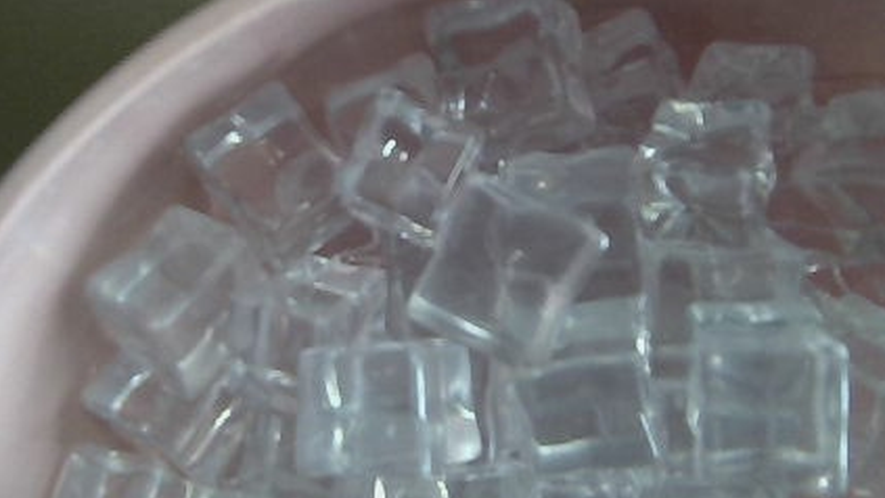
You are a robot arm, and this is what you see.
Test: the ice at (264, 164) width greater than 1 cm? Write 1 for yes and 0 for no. 1
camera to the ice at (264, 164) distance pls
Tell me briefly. From where the picture was taken, the ice at (264, 164) is about 17.0 cm away.
